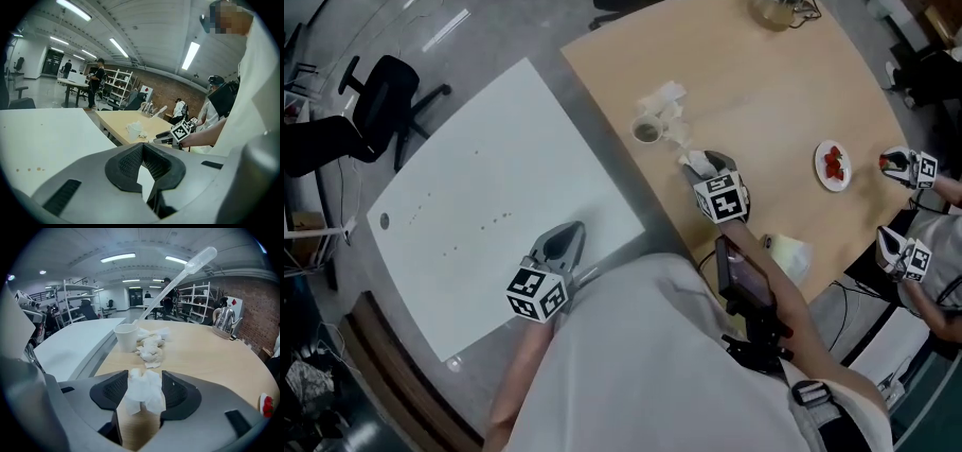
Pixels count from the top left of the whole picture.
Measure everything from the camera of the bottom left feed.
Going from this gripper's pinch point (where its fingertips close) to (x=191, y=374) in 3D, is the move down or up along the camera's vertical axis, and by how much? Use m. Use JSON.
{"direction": "down", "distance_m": 0.032}

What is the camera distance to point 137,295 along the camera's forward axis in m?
5.446

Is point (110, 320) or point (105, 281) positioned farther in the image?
point (105, 281)

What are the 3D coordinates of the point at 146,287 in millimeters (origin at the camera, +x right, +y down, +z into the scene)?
(265, -4632, 4967)

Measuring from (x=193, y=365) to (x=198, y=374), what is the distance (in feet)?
0.093

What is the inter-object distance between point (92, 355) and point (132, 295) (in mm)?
6718

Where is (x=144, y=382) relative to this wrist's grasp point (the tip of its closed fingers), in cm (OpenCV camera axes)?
(0.9, 3.0, 0.7)

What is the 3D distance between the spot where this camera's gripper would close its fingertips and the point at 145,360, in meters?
0.058

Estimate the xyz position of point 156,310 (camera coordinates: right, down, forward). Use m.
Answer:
(0.470, -1.046, 2.246)

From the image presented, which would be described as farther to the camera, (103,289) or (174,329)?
(103,289)

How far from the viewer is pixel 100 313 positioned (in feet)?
10.954

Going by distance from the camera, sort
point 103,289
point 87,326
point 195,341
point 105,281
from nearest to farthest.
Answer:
point 195,341 < point 87,326 < point 105,281 < point 103,289

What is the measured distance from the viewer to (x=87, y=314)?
1090mm

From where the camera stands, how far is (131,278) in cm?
395.2

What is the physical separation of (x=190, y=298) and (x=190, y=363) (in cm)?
418.1

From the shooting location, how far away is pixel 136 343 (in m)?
0.209

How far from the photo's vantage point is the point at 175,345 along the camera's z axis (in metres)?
0.227

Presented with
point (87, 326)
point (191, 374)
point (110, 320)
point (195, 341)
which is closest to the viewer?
point (191, 374)

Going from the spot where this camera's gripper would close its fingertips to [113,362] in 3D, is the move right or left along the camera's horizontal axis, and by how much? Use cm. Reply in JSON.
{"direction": "left", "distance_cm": 7.5}

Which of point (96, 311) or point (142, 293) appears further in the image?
point (142, 293)

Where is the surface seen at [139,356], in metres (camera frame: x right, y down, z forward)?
(-0.011, 0.049, 0.187)

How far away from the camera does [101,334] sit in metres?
0.312

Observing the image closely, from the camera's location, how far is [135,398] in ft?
0.309

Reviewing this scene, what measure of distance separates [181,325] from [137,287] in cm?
652.2

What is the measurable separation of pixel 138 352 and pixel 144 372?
0.062 meters

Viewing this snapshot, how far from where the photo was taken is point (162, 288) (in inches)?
192.94
